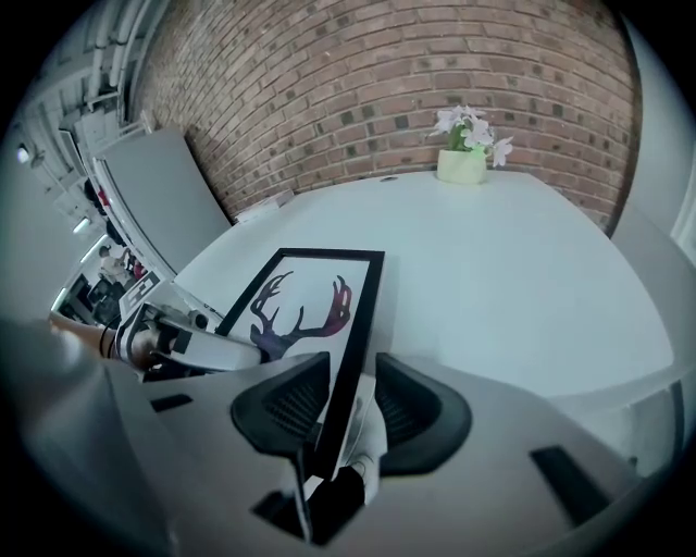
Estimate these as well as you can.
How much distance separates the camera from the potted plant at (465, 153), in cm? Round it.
27 cm
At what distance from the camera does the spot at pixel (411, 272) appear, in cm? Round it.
18 cm
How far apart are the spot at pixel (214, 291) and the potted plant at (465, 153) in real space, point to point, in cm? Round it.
62 cm
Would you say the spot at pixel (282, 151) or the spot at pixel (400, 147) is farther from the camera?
The spot at pixel (282, 151)
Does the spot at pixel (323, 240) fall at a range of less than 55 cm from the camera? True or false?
True
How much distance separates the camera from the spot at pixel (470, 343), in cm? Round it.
11 cm
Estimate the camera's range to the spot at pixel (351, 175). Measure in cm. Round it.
60 cm
